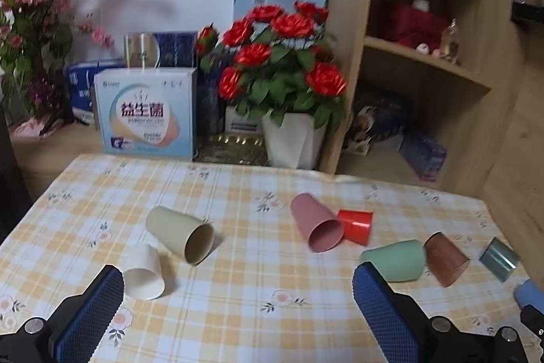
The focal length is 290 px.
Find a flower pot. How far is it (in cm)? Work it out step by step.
Location: (293, 144)
Opposite edges: (265, 139), (322, 142)
Size in the image = √((322 − 265)² + (142 − 139)²) = 57 px
Real size ≈ 13.9 cm
Distance from the camera = focal length × real size ÷ size in the image = 290 × 13.9 ÷ 57 = 70.7 cm
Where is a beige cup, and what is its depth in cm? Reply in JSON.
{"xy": [167, 224], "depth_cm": 43.4}
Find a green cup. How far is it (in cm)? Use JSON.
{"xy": [401, 261], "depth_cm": 39.2}
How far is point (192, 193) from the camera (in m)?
0.599
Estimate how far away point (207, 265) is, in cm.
44.4
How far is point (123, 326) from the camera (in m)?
0.335
